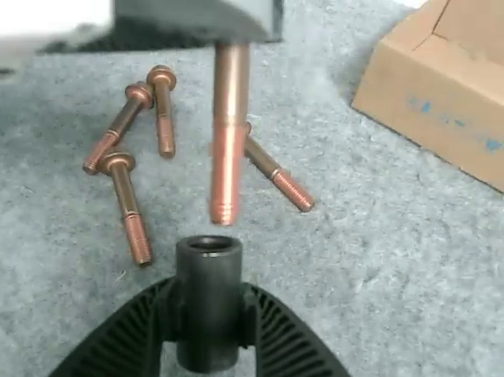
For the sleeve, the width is 18 millimeters.
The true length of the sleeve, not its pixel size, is 39 millimeters.
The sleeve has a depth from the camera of 109 millimeters.
